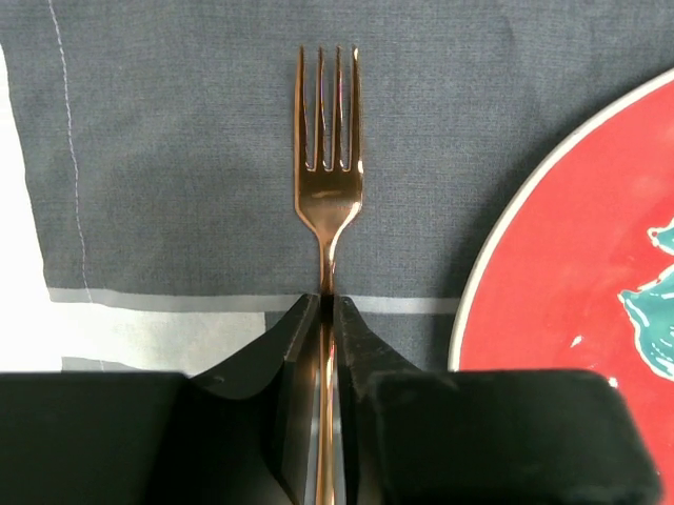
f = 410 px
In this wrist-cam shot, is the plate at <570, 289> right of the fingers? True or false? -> True.
